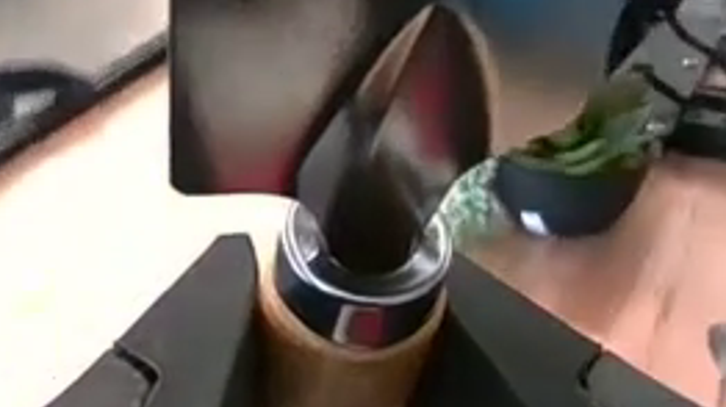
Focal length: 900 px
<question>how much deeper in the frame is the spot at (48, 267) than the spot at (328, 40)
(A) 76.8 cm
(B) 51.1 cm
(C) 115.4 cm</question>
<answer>(B) 51.1 cm</answer>
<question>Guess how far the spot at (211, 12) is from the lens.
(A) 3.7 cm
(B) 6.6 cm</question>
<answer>(B) 6.6 cm</answer>
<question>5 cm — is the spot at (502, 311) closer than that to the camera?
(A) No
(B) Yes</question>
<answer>(A) No</answer>
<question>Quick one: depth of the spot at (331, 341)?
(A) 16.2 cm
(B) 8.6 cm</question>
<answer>(B) 8.6 cm</answer>
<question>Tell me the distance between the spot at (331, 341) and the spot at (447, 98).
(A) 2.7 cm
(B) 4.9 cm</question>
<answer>(A) 2.7 cm</answer>
